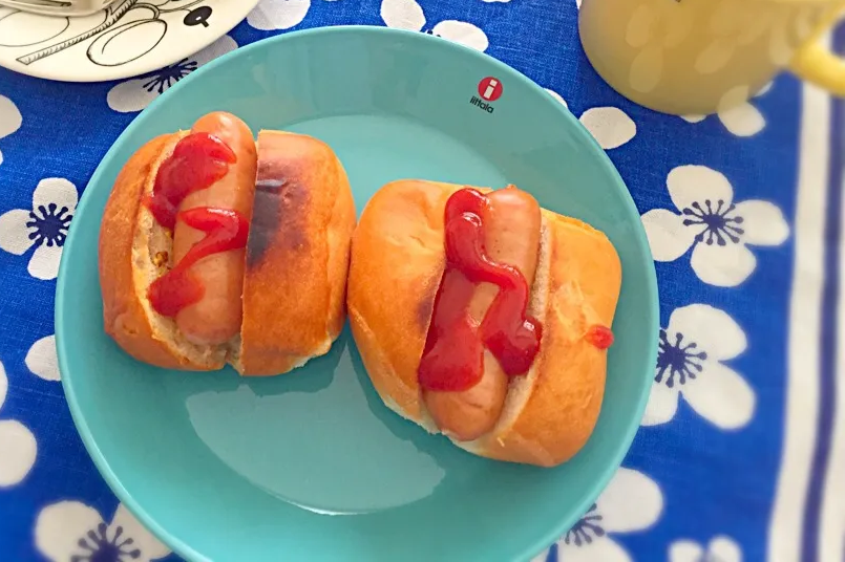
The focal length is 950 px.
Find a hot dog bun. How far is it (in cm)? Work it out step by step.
Pixel: (553, 302)
Endpoints: (354, 237), (601, 396)
Span in pixels = √((601 − 354)² + (396 − 237)²) = 294 px
Actual span ≈ 9.7 cm
Distance = focal length × actual span ÷ span in pixels = 950 × 9.7 ÷ 294 = 31.3 cm
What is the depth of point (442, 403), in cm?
30.7
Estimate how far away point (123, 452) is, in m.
0.322
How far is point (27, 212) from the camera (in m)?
0.369
